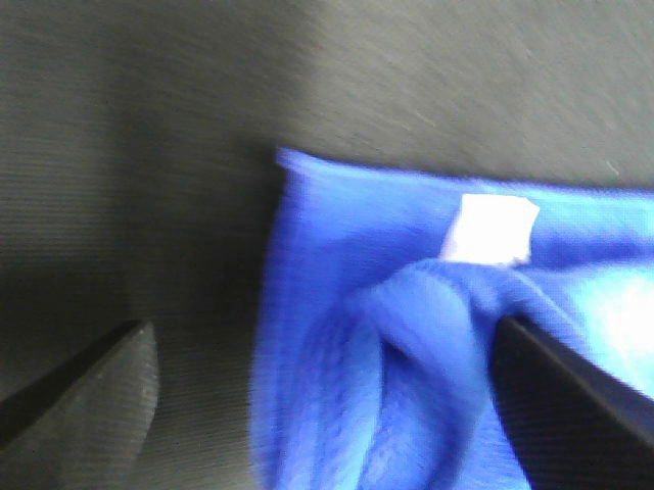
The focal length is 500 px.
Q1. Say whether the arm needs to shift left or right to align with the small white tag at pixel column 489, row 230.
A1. Right

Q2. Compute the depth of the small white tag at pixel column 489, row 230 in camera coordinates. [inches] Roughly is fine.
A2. 6 inches

